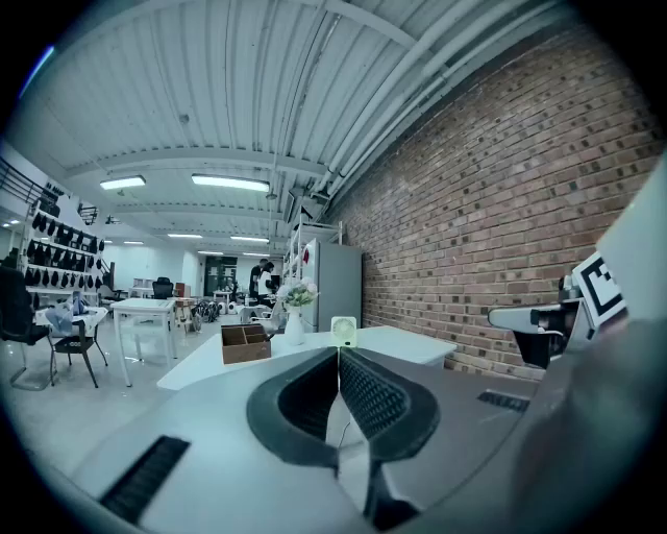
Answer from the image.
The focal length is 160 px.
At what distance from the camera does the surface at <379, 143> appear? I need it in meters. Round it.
The depth is 1.32m.
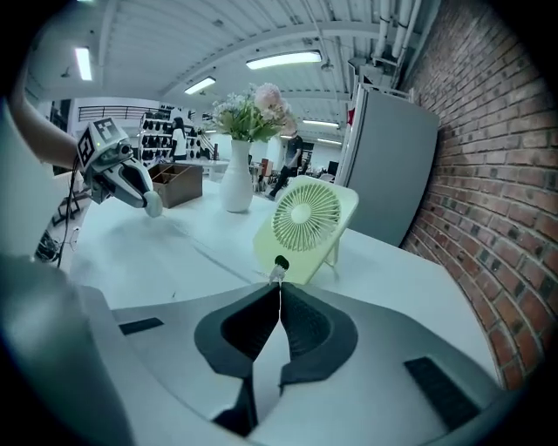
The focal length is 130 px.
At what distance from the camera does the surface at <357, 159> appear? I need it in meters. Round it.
The depth is 0.69m.
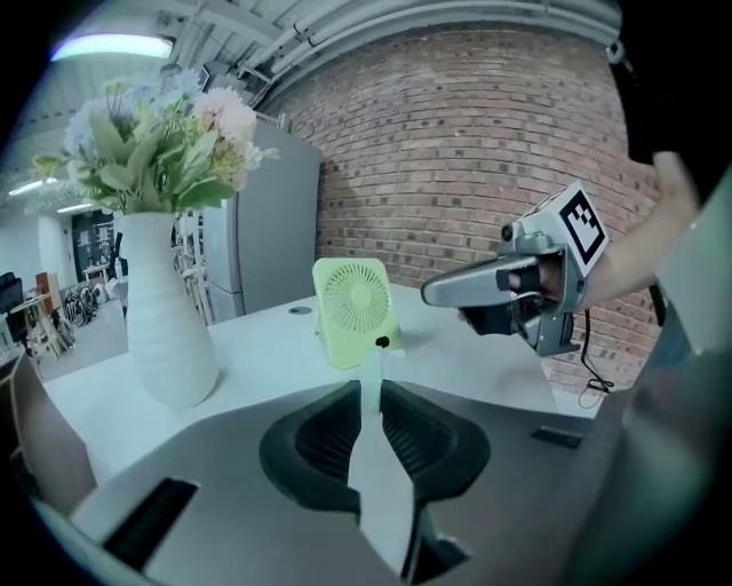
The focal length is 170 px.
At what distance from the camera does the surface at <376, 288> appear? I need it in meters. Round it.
The depth is 0.29m.
